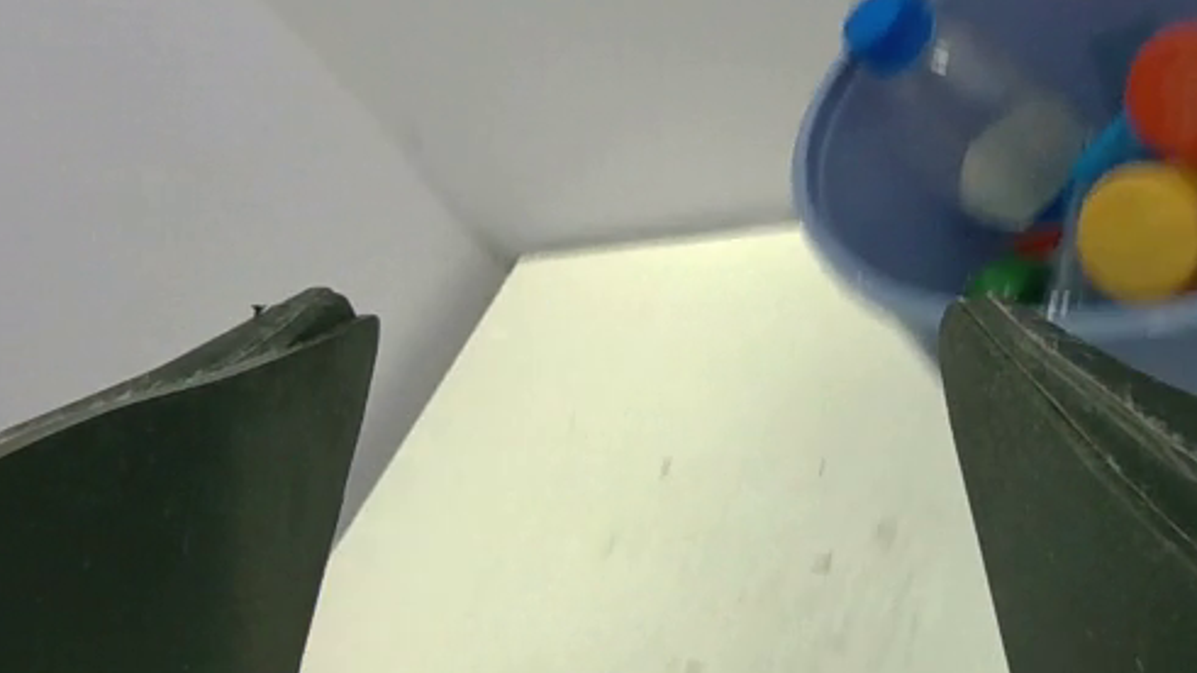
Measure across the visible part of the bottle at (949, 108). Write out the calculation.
Real size ≈ 5.1 cm
Edges: (912, 161), (992, 50)
Apparent size = sqrt((992 - 912)^2 + (161 - 50)^2) = 137 px
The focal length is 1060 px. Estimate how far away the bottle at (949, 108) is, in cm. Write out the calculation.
Distance = focal length * real size / apparent size = 1060 * 5.1 / 137 = 39.5 cm
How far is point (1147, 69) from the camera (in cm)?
31.8
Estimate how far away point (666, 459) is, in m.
0.714
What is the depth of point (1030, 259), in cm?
40.6
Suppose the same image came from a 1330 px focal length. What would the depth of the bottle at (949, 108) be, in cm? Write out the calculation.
Distance = focal length * real size / apparent size = 1330 * 5.1 / 137 = 49.5 cm
